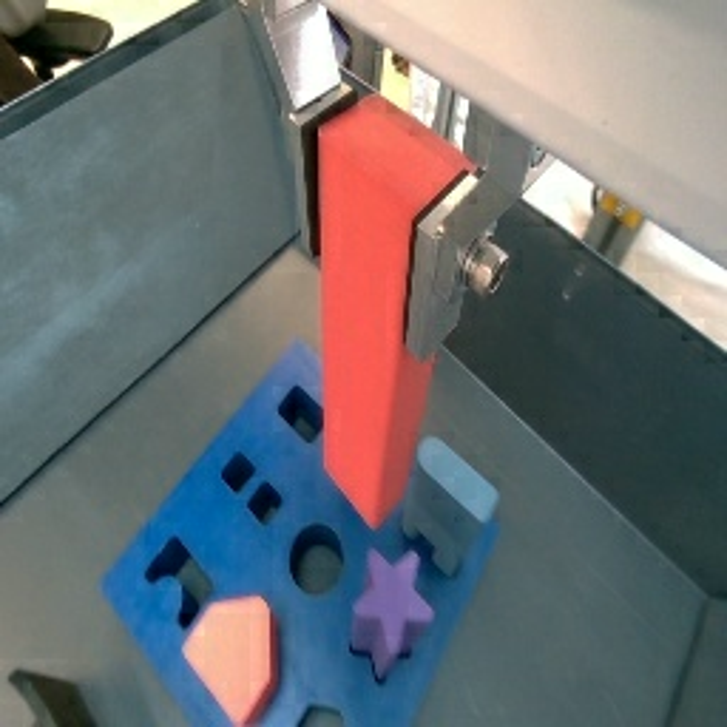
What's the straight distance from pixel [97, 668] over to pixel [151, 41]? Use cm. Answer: 46.7
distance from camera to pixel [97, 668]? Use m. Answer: 0.360
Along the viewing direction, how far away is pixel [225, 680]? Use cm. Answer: 27.1
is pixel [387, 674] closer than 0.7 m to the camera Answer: yes
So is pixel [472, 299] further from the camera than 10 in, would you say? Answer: yes
